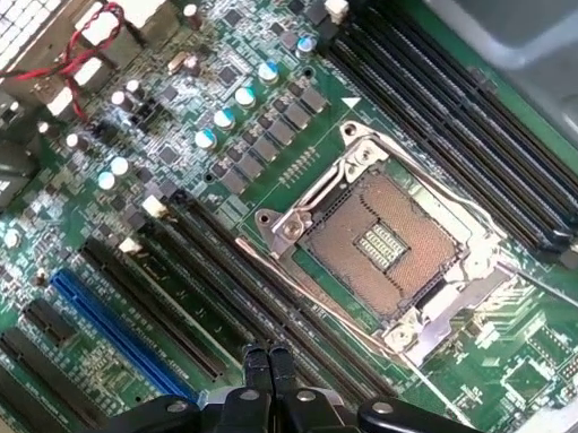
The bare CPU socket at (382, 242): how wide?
0.058 metres
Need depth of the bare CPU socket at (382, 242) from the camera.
0.203 metres
